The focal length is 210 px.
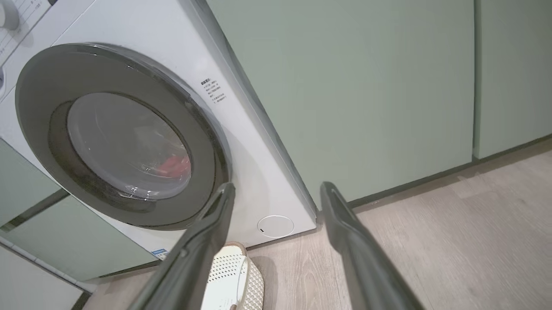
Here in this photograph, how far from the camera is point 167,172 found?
2.121ft

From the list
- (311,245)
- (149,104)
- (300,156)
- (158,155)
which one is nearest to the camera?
(149,104)

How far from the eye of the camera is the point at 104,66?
38.7 centimetres

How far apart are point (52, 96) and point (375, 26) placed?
68.0 centimetres

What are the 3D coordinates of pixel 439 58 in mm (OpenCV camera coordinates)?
(327, -232, 409)

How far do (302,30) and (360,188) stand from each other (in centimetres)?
43.1

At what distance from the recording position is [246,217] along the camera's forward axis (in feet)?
2.20

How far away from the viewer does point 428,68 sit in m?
0.42

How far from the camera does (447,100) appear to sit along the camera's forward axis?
18.09 inches

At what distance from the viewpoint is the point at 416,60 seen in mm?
412

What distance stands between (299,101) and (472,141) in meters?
0.46

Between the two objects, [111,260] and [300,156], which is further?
[111,260]

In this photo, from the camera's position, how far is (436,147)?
1.734 ft

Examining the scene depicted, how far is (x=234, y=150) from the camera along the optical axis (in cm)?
52.1

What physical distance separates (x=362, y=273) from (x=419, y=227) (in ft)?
2.13

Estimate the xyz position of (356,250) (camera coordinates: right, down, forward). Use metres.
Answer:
(0.027, 0.026, 0.071)

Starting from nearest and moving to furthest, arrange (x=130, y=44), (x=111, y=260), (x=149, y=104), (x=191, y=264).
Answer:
(x=191, y=264), (x=130, y=44), (x=149, y=104), (x=111, y=260)

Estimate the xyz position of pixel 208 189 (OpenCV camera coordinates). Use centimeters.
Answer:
(-17.8, 4.2, 55.4)

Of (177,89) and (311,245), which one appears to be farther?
(311,245)

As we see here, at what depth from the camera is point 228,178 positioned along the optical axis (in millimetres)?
524

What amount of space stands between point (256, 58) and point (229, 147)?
0.21m

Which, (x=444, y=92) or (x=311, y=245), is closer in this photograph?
(x=444, y=92)

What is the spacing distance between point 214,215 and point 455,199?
2.420 feet
